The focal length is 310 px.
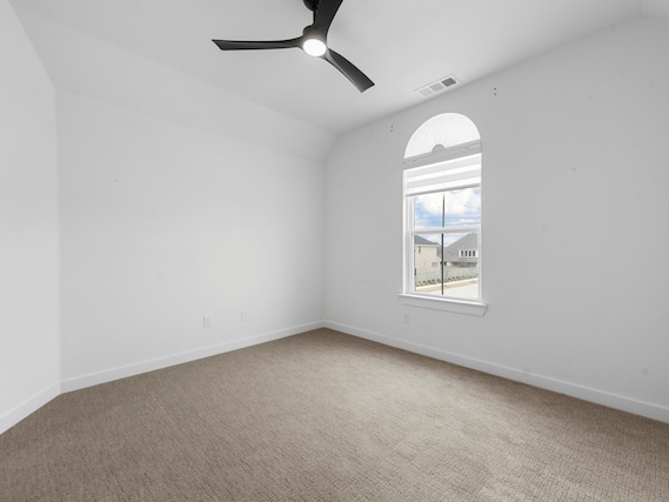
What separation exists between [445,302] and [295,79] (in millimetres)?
2648

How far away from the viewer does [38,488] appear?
61.8 inches

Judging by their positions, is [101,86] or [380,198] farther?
[380,198]

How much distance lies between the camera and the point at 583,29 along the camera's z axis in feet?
7.14

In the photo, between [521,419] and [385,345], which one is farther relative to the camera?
[385,345]

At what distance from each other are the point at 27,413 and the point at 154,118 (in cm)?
263

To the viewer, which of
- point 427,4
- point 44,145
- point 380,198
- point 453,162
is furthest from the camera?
point 380,198

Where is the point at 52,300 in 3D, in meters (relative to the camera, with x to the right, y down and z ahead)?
(-2.24, 0.39, 2.53)

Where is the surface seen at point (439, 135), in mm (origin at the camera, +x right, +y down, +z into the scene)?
(1144, -1256, 3296)

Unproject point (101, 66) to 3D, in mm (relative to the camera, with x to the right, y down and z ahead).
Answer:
(-1886, -1501, 2563)

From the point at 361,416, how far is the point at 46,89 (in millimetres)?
3478

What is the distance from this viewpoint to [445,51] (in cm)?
243

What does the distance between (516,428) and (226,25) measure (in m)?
3.39

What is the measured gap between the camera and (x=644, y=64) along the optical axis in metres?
2.03

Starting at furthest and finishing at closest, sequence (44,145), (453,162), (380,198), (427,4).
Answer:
(380,198) > (453,162) > (44,145) > (427,4)

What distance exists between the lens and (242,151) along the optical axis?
372cm

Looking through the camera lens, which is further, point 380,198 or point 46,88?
point 380,198

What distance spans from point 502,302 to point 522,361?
52 centimetres

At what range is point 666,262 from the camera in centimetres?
197

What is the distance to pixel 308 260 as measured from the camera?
4.43 meters

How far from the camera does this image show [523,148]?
2595 millimetres

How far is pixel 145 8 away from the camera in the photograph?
6.85 feet

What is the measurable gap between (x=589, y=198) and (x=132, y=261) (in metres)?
3.95
